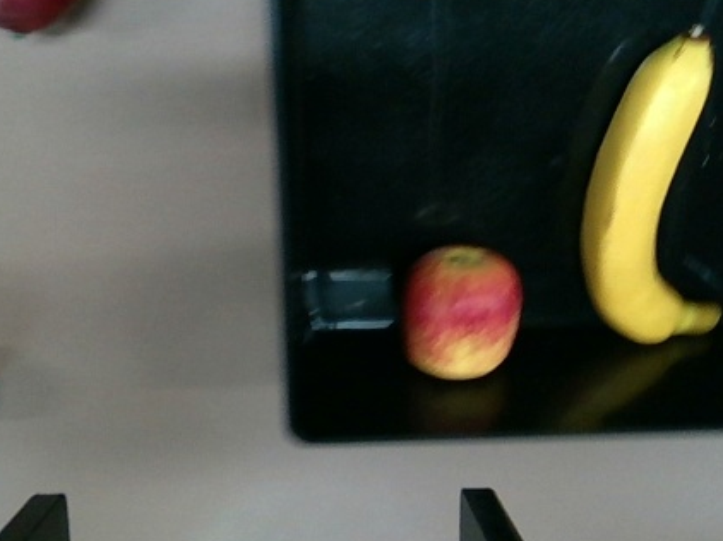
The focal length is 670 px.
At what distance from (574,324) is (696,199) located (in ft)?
0.347

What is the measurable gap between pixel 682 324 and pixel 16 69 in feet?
1.385

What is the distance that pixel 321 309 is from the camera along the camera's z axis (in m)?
0.427

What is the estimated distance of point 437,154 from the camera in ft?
1.273

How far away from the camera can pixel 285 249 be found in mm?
320

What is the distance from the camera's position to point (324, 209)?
1.300 ft

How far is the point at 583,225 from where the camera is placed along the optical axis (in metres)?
0.405

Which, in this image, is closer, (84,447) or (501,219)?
(501,219)

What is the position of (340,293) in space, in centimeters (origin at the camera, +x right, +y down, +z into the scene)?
(-1.4, 1.4, 42.3)

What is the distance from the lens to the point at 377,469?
492 mm

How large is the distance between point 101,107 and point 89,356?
16.8cm

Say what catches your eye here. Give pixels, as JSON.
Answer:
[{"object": "box", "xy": [288, 180]}]

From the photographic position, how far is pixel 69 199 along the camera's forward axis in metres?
0.378

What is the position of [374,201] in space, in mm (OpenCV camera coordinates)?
(7, -41, 397)

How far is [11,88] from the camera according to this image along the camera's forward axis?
1.137 ft

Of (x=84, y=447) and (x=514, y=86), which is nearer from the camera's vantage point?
(x=514, y=86)

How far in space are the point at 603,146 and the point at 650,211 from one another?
44 millimetres
